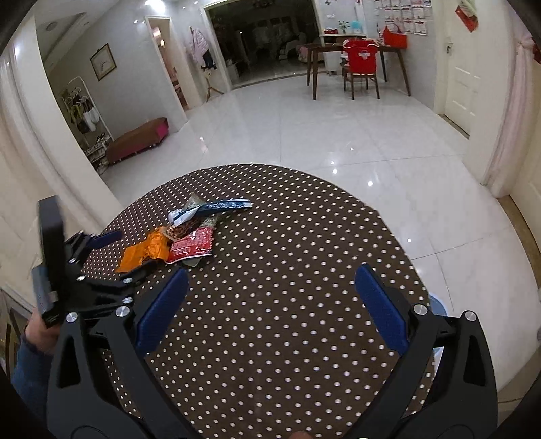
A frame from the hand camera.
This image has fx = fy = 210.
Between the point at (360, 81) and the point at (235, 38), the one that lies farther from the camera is the point at (235, 38).
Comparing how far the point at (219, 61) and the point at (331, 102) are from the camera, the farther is the point at (219, 61).
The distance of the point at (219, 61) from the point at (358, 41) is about 9.3 ft.
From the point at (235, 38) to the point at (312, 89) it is 9.1 ft.
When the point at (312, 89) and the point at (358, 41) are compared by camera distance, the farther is the point at (312, 89).
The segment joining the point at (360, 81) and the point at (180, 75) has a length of 10.3 ft.
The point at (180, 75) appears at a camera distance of 10.0 ft.
